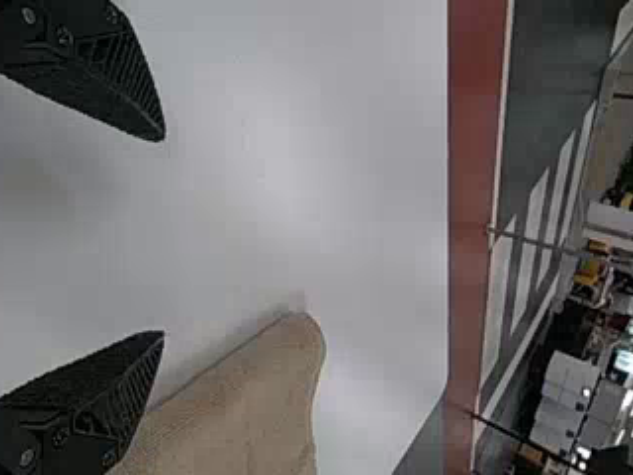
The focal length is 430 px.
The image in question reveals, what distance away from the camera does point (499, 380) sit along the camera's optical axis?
5.421 m

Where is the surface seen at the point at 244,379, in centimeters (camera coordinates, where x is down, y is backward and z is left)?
(10.1, -30.8, 5.1)

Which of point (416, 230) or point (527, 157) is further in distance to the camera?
point (527, 157)

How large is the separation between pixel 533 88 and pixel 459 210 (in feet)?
4.170

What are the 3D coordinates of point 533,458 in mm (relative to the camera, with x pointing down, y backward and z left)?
(3983, -7567, -3909)

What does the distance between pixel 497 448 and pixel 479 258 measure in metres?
4.437

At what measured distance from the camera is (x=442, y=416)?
3.907m

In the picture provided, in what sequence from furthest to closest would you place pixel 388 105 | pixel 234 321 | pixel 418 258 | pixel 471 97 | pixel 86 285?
pixel 471 97 → pixel 418 258 → pixel 388 105 → pixel 234 321 → pixel 86 285

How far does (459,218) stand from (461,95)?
0.848 metres

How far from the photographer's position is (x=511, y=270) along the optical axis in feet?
13.988

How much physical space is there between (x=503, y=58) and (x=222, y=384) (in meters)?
2.945

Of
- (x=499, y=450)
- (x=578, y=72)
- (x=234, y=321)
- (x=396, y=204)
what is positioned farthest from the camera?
(x=499, y=450)

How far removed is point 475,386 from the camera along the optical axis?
454.6 cm

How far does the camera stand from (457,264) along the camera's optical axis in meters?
3.074

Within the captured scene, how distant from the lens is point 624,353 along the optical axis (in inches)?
321.19

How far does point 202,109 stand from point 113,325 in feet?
0.432

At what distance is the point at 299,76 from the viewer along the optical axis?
0.962ft

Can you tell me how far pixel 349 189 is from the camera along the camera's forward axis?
377mm

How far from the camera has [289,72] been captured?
0.938 feet

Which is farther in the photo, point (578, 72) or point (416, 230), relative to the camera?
point (578, 72)

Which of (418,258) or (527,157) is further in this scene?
(527,157)

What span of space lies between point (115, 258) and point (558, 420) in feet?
28.412

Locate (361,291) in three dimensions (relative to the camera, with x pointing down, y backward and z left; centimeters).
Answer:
(5.7, -44.8, -4.7)
